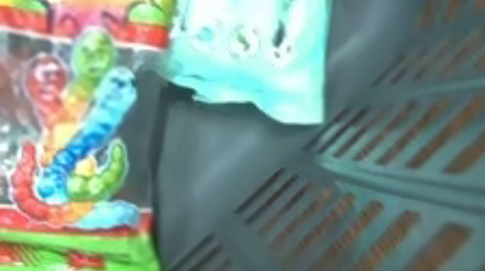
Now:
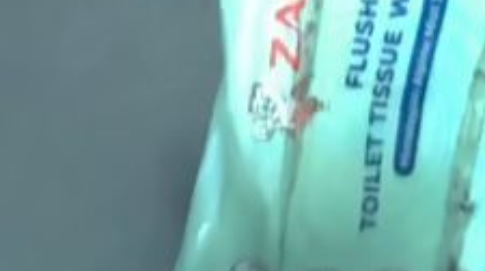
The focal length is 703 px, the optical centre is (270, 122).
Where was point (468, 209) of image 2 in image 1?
out of view
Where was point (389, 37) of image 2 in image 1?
out of view
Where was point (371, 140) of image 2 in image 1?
out of view
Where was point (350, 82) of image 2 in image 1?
out of view
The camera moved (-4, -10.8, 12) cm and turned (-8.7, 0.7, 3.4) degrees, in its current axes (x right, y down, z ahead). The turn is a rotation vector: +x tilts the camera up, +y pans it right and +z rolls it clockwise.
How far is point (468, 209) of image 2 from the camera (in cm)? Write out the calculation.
Same point in image 1: out of view, so can't triangulate
Estimated depth ≈ 14.4 cm
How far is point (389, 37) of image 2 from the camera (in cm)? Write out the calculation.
Same point in image 1: out of view, so can't triangulate
Estimated depth ≈ 13.5 cm
